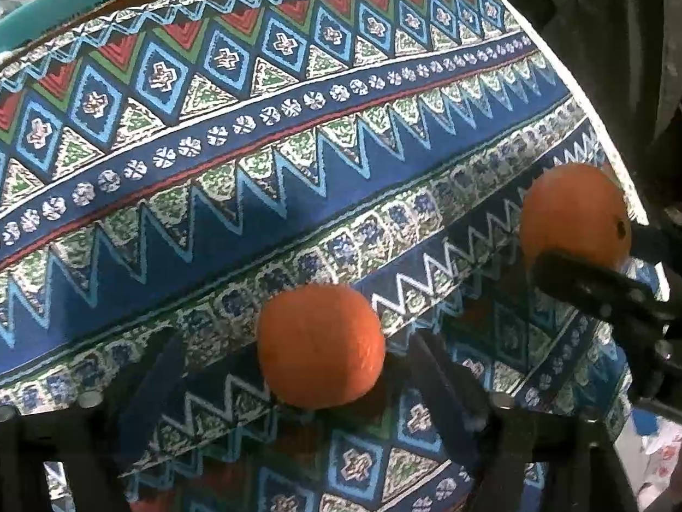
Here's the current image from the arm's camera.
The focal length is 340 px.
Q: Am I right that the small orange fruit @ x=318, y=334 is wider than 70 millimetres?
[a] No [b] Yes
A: a
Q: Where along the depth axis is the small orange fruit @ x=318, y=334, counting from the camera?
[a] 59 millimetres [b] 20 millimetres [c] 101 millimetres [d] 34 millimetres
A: c
